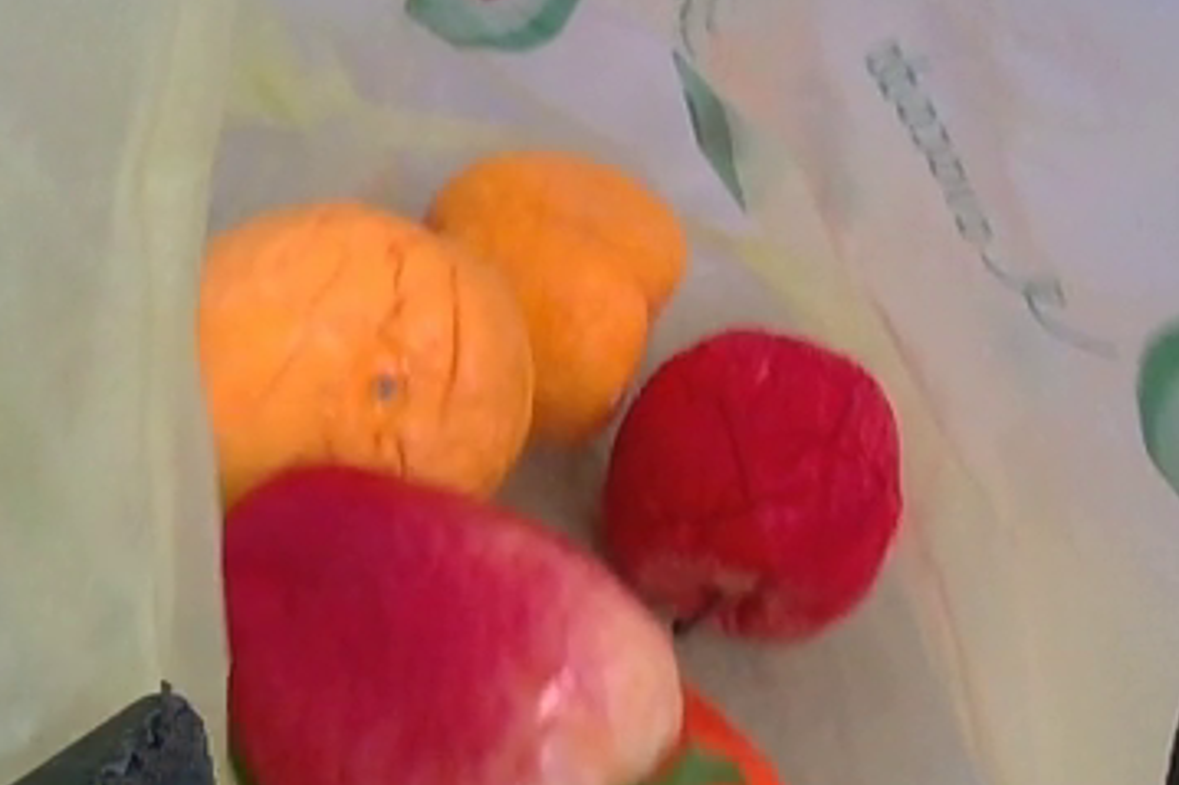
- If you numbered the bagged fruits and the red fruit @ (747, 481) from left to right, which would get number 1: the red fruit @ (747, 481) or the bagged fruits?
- the bagged fruits
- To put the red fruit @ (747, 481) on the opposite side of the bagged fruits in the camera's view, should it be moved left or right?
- left
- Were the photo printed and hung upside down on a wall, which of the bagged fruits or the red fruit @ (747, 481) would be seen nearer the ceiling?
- the red fruit
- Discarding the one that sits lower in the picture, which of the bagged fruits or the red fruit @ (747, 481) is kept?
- the bagged fruits
